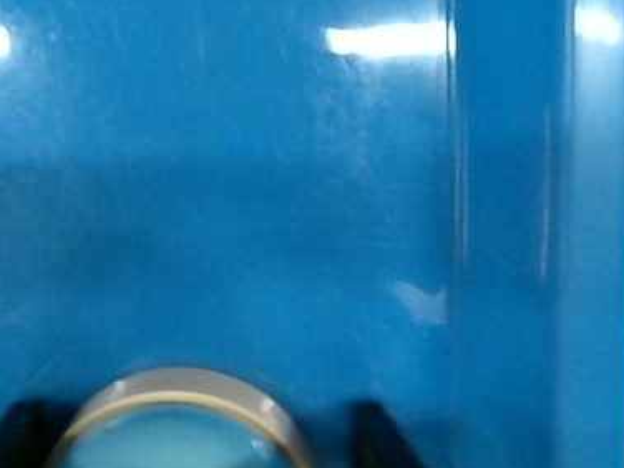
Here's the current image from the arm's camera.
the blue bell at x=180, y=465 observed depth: 12.3 centimeters
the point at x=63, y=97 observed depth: 13.3 centimeters
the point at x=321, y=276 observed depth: 14.3 centimeters
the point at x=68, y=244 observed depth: 13.8 centimeters
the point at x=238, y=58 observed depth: 13.4 centimeters
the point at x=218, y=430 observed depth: 12.8 centimeters
